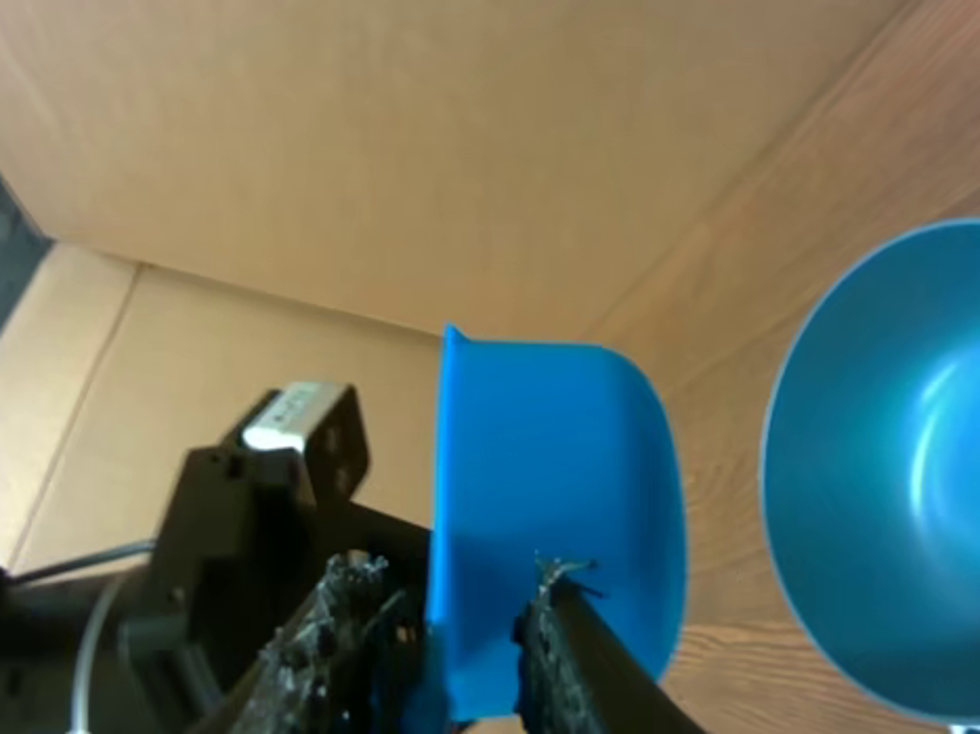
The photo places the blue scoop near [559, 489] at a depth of 12 cm.
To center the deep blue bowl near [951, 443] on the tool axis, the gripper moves 21 cm right and 8 cm down.
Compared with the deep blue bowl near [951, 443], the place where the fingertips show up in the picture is lower.
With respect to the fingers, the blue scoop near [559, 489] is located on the right.
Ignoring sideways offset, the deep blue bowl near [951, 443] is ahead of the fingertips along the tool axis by 18 cm.
